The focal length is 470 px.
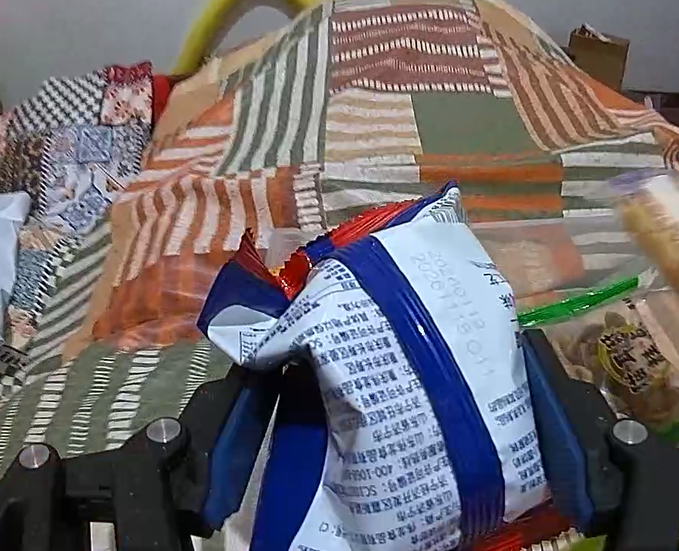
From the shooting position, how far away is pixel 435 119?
42.1 centimetres

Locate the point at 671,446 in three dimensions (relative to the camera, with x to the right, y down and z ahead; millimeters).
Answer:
(56, 32, 64)

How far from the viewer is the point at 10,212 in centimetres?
62.3

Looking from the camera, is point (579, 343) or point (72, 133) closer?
point (579, 343)

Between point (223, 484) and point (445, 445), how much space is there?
4.0 centimetres

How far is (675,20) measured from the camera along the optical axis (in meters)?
1.36

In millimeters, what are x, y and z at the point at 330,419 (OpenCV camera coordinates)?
(-2, 26, 83)

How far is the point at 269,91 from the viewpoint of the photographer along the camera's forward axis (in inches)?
19.00

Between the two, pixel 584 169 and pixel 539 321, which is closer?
pixel 539 321

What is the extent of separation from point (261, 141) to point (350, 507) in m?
0.40

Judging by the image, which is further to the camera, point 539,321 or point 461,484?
point 539,321

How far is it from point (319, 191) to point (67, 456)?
9.70 inches

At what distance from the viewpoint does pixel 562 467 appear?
7.4cm

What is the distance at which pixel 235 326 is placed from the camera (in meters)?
0.10

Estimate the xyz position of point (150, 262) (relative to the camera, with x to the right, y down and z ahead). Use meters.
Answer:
(-0.148, -0.007, 0.348)

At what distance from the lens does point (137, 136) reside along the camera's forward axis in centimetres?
78.0

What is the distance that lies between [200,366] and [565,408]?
8.77 inches

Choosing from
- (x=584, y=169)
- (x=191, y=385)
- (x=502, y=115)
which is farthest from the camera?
(x=502, y=115)

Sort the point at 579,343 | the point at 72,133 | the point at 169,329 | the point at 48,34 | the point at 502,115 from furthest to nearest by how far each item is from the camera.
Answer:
the point at 48,34, the point at 72,133, the point at 502,115, the point at 169,329, the point at 579,343

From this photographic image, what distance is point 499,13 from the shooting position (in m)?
0.59

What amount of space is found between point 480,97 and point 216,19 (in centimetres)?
114.4

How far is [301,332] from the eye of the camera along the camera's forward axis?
0.08 metres

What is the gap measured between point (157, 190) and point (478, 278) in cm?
36.9
